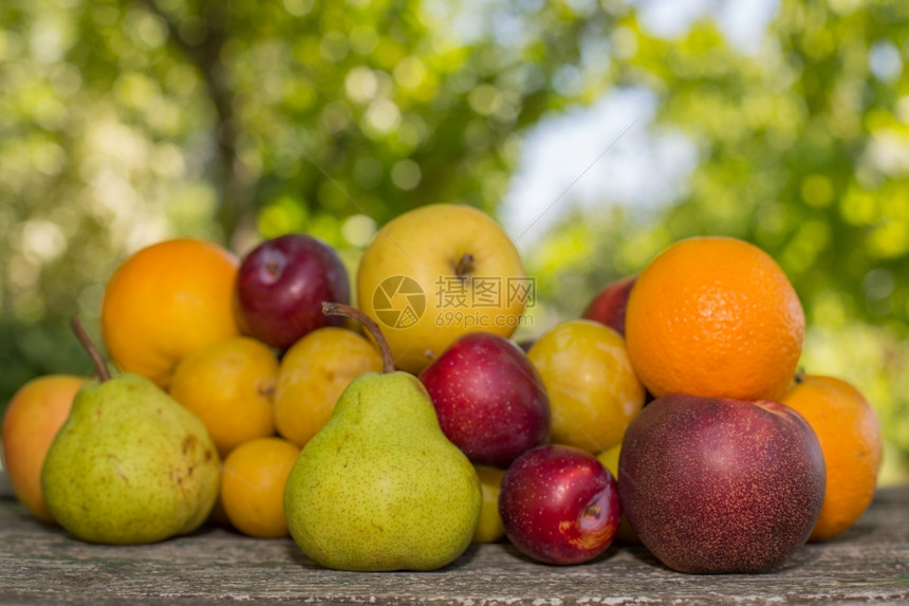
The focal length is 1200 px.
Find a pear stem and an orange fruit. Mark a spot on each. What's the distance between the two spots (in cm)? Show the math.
Pear stem: pixel (368, 326), depth ≈ 48.3 cm
Orange fruit: pixel (713, 323), depth ≈ 46.3 cm
Offset in the image plane ≈ 13.4 cm
Depth offset = 48.3 − 46.3 = 2.0 cm
Straight-line distance = √(offset in the image plane² + depth offset²) = √(13.4² + 2.0²) = 13.5 cm
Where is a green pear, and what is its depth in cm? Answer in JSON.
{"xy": [382, 481], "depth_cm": 42.8}
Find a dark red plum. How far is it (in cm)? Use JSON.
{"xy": [720, 482], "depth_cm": 43.1}
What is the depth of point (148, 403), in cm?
49.6
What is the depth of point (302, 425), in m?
0.500
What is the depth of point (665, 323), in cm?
47.4
